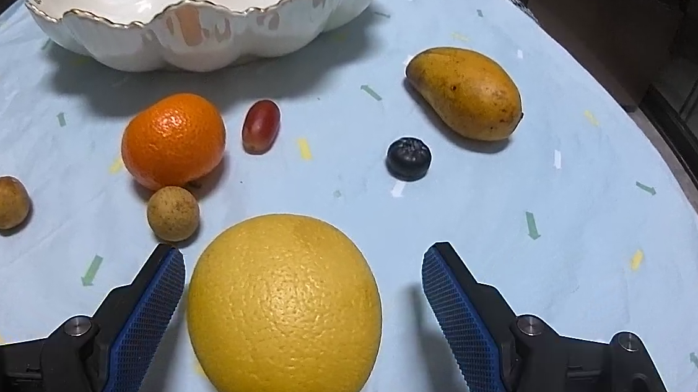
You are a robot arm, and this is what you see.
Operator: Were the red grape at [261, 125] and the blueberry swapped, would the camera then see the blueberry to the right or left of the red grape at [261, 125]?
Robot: left
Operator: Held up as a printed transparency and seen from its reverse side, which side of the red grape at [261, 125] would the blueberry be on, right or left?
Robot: left
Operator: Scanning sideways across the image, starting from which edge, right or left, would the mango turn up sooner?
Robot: right
